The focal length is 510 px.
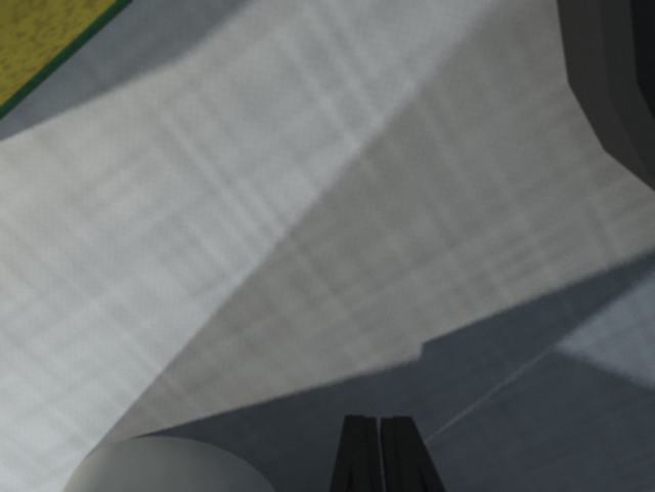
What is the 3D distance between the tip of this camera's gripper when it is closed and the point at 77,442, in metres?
0.07

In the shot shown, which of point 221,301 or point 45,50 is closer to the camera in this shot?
point 45,50

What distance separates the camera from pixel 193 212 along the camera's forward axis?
94mm

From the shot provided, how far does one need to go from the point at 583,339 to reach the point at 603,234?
0.02m

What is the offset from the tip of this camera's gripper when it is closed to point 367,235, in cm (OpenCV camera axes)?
(-0.2, -3.6, -0.1)

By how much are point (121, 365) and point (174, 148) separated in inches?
1.97

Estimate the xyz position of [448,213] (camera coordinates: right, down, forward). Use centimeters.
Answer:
(2.2, -0.6, 9.3)

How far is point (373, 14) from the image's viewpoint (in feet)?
0.26

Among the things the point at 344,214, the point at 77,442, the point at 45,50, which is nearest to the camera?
the point at 45,50

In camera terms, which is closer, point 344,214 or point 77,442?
point 344,214

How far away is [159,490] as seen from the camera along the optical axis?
10.5cm

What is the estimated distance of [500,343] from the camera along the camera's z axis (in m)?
0.11

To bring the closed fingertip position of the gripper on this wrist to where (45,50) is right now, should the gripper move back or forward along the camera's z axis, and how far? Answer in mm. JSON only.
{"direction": "back", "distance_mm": 27}

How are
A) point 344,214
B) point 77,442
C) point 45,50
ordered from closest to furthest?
point 45,50
point 344,214
point 77,442

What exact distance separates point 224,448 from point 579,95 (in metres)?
0.10

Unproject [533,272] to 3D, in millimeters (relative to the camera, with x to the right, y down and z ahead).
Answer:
(40, 5, 98)

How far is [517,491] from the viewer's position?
0.408 feet

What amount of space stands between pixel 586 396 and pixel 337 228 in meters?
0.07

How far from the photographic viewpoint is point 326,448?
0.389 feet

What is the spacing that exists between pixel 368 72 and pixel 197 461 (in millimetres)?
89

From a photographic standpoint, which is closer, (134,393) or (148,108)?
(148,108)

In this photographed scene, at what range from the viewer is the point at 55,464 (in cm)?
12.2

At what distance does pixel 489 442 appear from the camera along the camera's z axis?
0.12 m

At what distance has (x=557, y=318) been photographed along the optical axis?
103mm

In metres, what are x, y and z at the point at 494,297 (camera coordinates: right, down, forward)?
(0.033, 0.010, 0.101)
